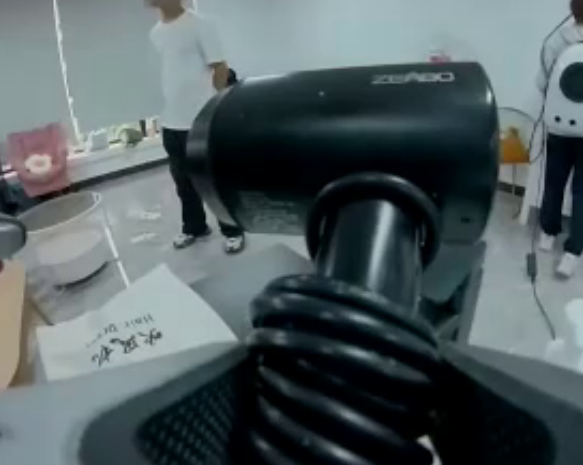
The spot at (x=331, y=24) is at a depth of 11 feet.
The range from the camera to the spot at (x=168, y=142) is 6 feet.
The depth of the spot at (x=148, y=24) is 11 feet.
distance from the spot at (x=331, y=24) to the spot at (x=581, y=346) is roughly 12 feet
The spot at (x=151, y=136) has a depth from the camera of 13 feet.
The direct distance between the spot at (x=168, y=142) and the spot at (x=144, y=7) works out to 9 feet.
